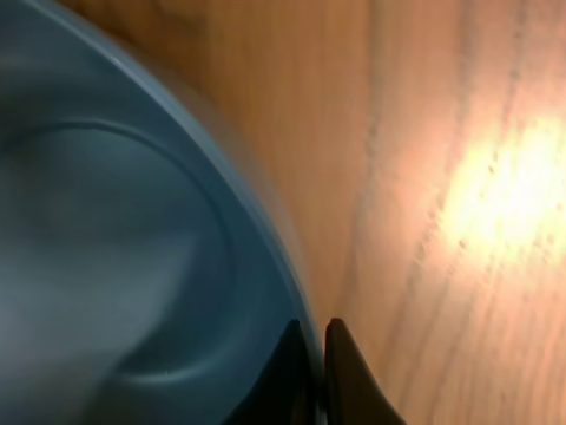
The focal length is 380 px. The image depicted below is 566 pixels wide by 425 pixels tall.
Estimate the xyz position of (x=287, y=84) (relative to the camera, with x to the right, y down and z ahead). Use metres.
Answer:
(0.002, -0.040, 0.119)

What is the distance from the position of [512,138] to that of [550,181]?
0.073ft

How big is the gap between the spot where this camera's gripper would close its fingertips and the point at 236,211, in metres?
0.057

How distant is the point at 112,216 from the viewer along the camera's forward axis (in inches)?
5.46

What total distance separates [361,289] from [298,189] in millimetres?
48

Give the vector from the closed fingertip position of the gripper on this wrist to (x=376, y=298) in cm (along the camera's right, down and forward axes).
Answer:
(2.9, -0.1, 5.3)

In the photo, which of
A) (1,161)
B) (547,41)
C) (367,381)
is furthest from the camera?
(1,161)

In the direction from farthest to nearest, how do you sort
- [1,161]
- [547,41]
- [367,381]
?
[1,161] > [547,41] > [367,381]

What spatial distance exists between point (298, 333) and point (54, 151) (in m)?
0.104

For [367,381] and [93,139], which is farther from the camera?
[93,139]

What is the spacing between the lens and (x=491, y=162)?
124 millimetres

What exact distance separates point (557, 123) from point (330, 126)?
0.246 ft

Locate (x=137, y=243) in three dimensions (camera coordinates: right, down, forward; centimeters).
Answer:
(-5.2, 1.1, 14.2)

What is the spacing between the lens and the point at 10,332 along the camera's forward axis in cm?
15.8

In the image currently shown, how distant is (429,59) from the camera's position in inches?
4.47

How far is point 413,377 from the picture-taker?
0.534 feet

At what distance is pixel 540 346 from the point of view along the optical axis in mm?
153

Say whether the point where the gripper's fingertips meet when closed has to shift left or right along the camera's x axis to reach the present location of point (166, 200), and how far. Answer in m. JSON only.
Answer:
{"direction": "left", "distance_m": 0.047}

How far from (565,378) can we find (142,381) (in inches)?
7.18

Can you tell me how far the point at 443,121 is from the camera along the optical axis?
0.394 ft

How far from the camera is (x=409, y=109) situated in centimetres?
11.9

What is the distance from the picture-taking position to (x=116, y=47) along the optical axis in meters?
0.118

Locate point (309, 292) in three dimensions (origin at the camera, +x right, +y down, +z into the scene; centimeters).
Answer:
(1.1, 3.1, 14.8)

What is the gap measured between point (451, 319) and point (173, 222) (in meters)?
0.114

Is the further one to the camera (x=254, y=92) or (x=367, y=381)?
(x=254, y=92)

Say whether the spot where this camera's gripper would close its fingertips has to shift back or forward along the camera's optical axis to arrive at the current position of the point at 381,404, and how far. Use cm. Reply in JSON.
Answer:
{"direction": "back", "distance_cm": 3.8}

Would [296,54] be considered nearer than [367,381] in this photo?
No
